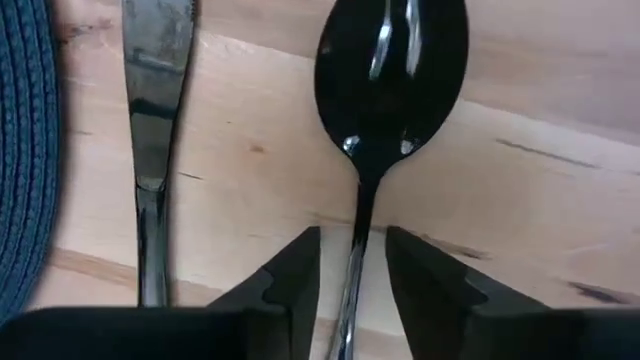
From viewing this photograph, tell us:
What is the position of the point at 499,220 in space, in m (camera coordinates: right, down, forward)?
(0.060, 0.013, 0.109)

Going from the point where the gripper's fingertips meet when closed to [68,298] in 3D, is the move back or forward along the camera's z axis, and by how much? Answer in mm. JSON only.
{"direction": "forward", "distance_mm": 23}

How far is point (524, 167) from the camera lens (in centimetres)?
10.3

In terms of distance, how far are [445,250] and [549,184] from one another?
3.9 centimetres

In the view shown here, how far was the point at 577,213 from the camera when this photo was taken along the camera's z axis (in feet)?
0.348

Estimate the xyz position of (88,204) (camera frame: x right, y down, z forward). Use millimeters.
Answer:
(-85, 8, 117)

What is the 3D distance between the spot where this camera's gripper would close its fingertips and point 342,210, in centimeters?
1.0

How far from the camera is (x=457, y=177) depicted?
105 millimetres

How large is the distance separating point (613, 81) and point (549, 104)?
1.8 cm

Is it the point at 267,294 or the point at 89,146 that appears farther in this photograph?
the point at 89,146

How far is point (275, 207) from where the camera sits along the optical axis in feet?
0.370

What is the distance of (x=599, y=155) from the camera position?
3.93 inches

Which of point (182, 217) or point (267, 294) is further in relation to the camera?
point (182, 217)

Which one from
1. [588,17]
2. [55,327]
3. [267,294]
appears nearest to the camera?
[55,327]

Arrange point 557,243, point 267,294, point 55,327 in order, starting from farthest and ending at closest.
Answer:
point 557,243 → point 267,294 → point 55,327

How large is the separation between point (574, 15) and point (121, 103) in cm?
13.8

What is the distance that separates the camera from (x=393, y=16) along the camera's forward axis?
0.087 metres

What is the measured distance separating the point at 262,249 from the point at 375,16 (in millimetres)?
84

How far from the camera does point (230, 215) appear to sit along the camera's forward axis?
11.5 centimetres

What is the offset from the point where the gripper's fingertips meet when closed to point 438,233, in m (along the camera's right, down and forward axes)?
(0.030, -0.001, 0.002)

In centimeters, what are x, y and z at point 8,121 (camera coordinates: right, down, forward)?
(-10.3, -2.0, 10.6)

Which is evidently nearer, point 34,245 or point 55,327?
point 55,327

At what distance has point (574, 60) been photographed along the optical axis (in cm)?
9.2

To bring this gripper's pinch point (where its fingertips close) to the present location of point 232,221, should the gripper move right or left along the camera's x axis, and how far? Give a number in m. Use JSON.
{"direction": "left", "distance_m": 0.043}

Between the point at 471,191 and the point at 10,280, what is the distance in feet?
0.579

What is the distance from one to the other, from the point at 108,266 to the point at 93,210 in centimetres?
2.4

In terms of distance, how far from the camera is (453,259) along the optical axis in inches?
3.09
